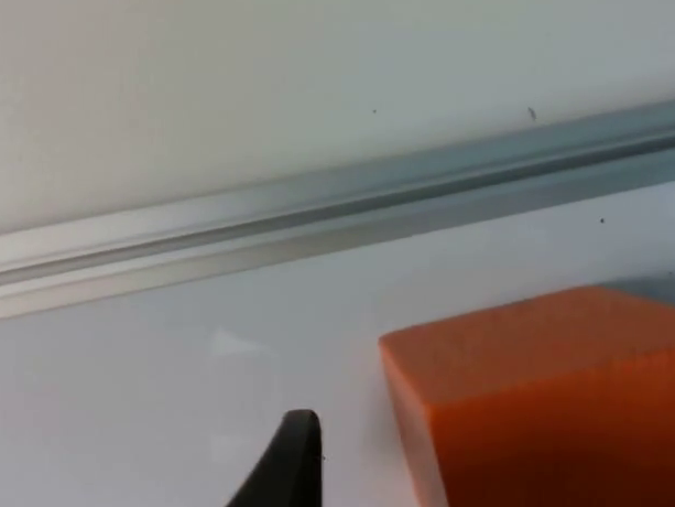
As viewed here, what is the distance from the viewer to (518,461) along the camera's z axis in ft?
0.34

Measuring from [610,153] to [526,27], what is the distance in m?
0.04

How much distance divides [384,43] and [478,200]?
1.64 inches

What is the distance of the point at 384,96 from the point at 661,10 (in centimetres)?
6.8

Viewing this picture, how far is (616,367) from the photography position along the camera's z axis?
0.339 feet

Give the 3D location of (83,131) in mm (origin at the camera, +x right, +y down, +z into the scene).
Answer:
(-56, -27, 152)

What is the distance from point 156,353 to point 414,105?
0.268 feet

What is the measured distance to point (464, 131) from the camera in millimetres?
156

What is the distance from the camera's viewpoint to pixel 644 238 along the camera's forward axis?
160 mm

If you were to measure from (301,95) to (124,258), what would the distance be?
0.177ft

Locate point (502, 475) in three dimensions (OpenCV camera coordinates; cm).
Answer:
(2.5, 3.4, 10.3)

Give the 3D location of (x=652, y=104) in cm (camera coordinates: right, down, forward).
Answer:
(7.3, -3.5, 15.8)

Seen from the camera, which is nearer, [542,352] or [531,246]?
[542,352]

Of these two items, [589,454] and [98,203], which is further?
[98,203]

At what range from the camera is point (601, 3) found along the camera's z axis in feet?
0.52

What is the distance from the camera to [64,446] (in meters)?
0.15

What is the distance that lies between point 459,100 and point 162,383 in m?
0.09

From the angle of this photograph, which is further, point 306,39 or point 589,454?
point 306,39

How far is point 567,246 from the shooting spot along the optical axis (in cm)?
15.8

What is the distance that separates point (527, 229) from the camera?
0.516ft

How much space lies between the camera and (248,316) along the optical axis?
0.15m
